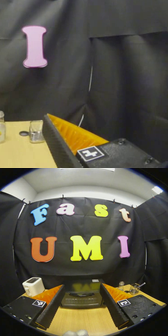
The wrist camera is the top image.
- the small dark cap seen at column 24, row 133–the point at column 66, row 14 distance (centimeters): 89.4
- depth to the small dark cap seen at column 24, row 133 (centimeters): 67.1
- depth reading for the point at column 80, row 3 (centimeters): 93.8
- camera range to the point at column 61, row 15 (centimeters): 86.3
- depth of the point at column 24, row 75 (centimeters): 82.2
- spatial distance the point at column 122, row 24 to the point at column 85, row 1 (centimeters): 40.5
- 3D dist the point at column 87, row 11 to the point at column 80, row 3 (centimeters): 8.7
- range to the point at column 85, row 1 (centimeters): 95.7
